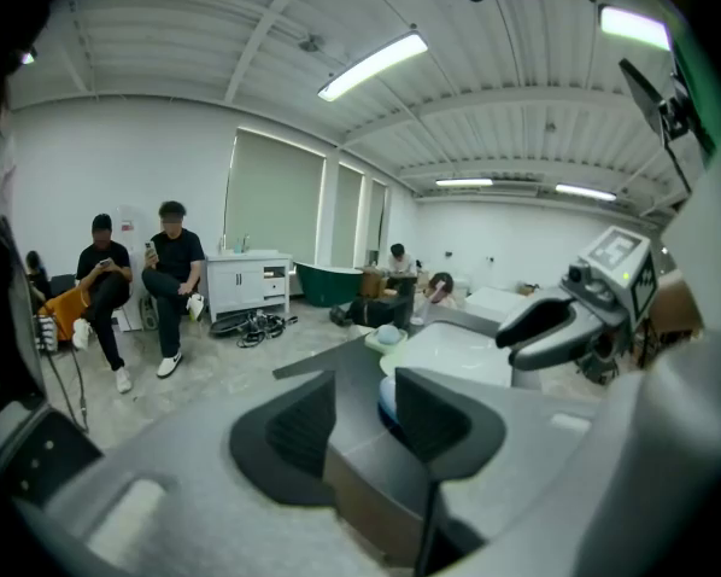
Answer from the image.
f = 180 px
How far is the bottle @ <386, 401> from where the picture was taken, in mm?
It's about 256 mm away.

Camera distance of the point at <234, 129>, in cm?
It's 156.5 cm away.

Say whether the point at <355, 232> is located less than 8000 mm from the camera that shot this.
Yes

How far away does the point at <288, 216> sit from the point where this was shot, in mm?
The point at <288, 216> sits about 2546 mm away.

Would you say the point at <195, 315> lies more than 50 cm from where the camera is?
Yes

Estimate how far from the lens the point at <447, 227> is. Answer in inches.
173.2 in or so.

